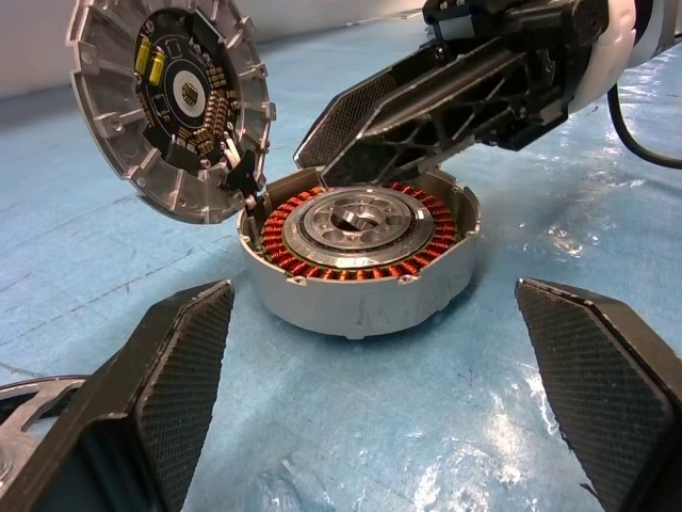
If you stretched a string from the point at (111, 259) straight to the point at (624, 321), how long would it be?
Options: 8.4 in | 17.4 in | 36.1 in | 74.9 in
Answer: 8.4 in
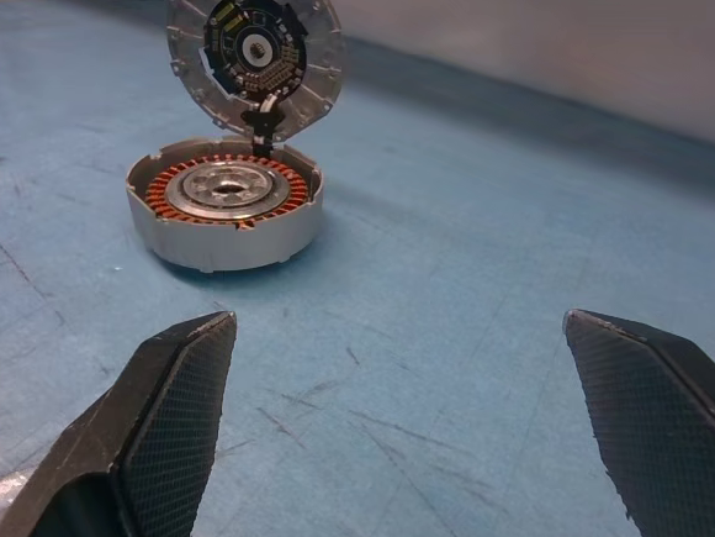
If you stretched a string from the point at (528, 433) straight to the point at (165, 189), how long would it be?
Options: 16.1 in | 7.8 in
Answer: 7.8 in
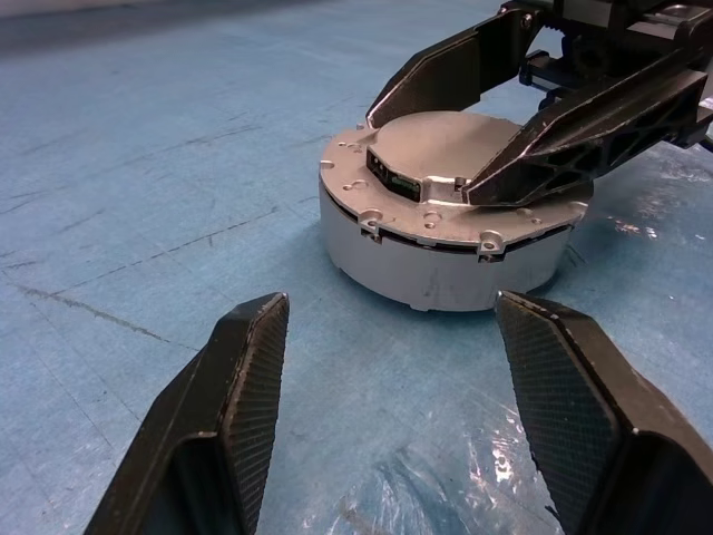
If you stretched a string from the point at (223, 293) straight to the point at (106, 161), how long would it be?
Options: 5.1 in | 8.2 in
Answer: 5.1 in
